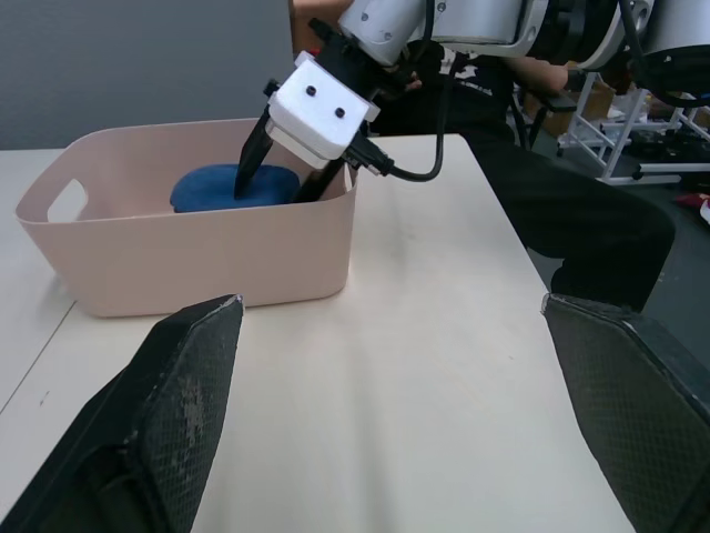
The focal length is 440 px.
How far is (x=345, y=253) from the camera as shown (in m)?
0.326

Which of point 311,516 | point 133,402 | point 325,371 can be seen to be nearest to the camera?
point 133,402

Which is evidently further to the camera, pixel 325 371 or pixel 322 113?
pixel 325 371

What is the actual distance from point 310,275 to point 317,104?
12.8 centimetres

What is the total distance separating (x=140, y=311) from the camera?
0.324 metres

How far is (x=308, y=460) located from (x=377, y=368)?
0.078 meters

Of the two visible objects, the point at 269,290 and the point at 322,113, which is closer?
the point at 322,113

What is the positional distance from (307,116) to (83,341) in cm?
26.0

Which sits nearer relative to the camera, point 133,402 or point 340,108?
point 133,402

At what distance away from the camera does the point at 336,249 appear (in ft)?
1.027

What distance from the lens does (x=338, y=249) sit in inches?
12.41

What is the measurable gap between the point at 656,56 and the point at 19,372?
0.484 meters

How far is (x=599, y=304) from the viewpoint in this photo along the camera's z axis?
85mm

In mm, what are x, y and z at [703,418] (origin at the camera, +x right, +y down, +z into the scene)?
(45, 20, 56)

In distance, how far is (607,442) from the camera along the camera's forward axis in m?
0.076

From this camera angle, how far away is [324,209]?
281mm

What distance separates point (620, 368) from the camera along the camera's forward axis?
0.236 feet

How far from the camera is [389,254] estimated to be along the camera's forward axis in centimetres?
40.5

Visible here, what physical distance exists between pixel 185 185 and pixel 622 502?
0.333 meters

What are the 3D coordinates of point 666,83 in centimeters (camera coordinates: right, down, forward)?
(19.5, -11.4, 27.0)

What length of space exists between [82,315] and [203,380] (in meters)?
0.352

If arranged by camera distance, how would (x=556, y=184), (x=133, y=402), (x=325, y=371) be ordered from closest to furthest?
(x=133, y=402) → (x=325, y=371) → (x=556, y=184)

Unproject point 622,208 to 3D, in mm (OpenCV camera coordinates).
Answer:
(518, -111, 835)
